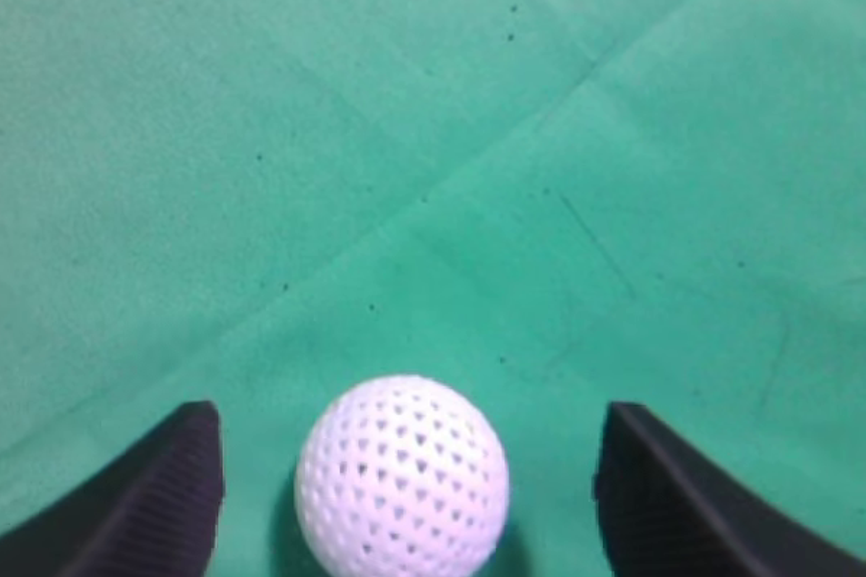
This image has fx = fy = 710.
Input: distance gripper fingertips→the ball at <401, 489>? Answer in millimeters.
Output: 6 mm
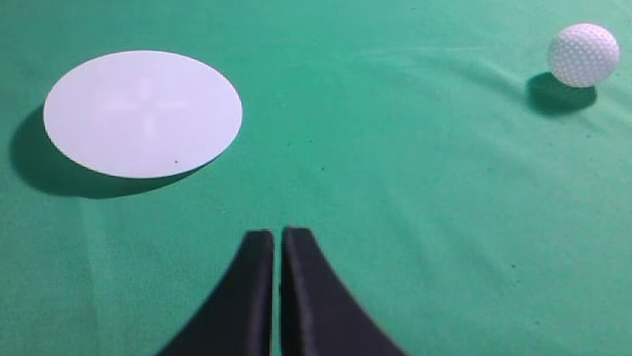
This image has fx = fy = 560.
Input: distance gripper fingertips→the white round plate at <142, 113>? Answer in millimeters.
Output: 241 mm
